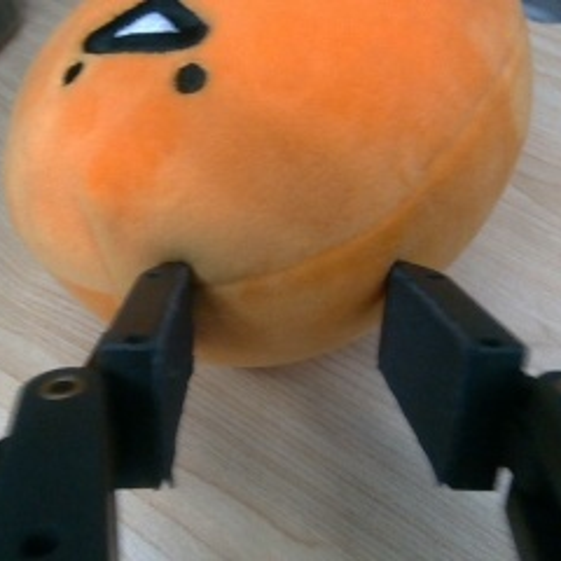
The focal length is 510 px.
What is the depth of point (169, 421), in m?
0.08
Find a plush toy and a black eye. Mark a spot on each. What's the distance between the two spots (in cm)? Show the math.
Plush toy: pixel (269, 141), depth: about 8.6 cm
Black eye: pixel (157, 29), depth: about 9.0 cm
Difference in the image plane: about 2.9 cm
Depth difference = 9.0 - 8.6 = 0.4 cm
Total distance = sqrt(difference in the image plane^2 + depth difference^2) = sqrt(2.9^2 + 0.4^2) = 2.9 cm
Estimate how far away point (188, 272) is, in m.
0.09
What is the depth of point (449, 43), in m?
0.09
